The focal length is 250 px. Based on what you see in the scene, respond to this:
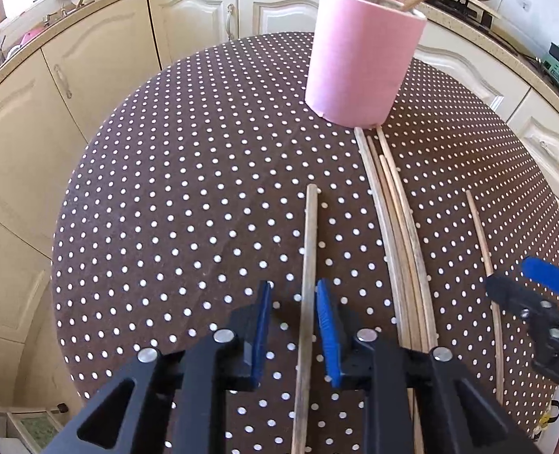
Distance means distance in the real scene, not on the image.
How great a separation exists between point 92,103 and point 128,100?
696mm

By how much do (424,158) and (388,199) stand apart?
0.237ft

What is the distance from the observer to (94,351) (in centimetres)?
10.8

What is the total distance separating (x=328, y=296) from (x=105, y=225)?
0.496ft

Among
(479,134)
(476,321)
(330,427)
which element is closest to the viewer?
(330,427)

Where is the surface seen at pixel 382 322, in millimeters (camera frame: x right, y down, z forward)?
(58, 55, 128)

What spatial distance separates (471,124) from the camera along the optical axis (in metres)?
0.227

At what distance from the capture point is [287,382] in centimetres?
11.3

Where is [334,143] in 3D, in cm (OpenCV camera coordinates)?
(4.2, -6.4, 18.4)

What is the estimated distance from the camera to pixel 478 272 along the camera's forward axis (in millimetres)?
143

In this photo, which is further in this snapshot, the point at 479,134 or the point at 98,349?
the point at 479,134

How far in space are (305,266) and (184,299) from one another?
7.1 cm

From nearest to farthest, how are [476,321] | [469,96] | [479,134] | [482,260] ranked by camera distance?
1. [476,321]
2. [482,260]
3. [479,134]
4. [469,96]

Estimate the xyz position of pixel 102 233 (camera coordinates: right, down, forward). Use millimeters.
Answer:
(-121, 5, 142)

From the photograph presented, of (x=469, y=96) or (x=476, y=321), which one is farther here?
(x=469, y=96)

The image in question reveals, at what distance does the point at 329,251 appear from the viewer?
0.146 metres

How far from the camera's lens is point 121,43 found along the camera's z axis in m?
0.567

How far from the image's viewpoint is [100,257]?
13.5 centimetres

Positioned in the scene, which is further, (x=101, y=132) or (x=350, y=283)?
(x=101, y=132)

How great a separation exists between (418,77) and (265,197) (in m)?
0.290

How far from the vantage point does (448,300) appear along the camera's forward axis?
5.25 inches

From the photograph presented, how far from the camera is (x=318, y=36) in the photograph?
0.148 metres

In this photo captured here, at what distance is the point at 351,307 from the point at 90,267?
6.55 inches
